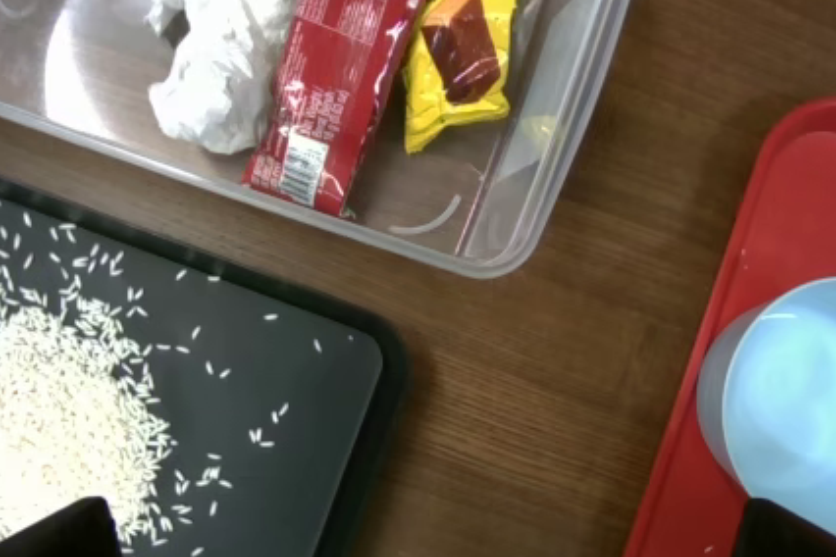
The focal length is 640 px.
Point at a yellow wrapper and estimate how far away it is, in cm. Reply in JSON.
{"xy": [462, 40], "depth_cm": 27.0}
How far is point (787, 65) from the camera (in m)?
0.335
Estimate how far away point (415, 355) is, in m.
0.313
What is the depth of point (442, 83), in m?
0.283
